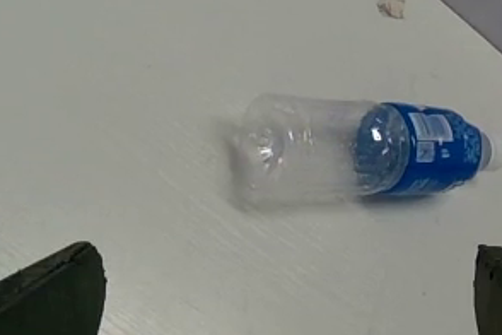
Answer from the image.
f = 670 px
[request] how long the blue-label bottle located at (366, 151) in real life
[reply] 0.183 m
